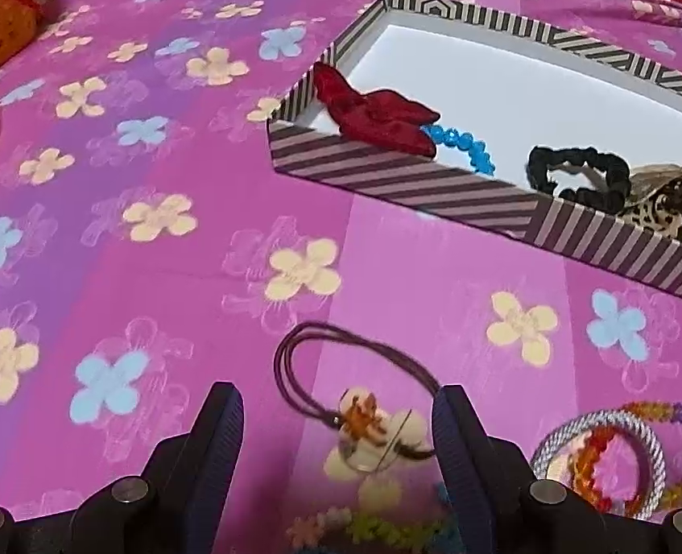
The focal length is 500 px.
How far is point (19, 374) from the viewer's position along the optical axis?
20.0 centimetres

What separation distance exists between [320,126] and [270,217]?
0.266 feet

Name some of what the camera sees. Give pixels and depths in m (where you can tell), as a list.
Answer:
- silver ring bracelet [601,463]
- charm [349,398]: 0.194 m
- red bow [378,111]: 0.243 m
- multicoloured flower bracelet [375,547]
- striped box [406,184]: 0.249 m

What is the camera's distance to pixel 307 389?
0.659 ft

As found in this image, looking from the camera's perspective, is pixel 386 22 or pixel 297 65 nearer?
pixel 297 65

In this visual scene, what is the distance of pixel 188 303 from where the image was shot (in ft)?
0.744

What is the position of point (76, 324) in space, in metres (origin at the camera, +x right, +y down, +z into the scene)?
(-0.129, 0.023, 0.217)

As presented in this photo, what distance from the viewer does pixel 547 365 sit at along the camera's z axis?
207mm

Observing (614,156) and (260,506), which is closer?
(260,506)

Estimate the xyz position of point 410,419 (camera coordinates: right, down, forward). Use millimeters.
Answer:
(27, 55, 187)

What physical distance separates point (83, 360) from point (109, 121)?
195 millimetres

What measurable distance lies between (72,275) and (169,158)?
0.324 ft

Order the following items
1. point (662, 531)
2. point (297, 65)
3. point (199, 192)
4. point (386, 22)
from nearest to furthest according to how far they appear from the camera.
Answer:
point (662, 531) < point (199, 192) < point (297, 65) < point (386, 22)

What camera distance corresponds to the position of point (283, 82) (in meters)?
0.344

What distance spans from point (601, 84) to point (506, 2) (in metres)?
0.149

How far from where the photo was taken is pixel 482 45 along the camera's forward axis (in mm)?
383

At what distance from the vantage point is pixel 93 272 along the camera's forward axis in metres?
0.237

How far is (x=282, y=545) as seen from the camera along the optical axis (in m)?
0.162
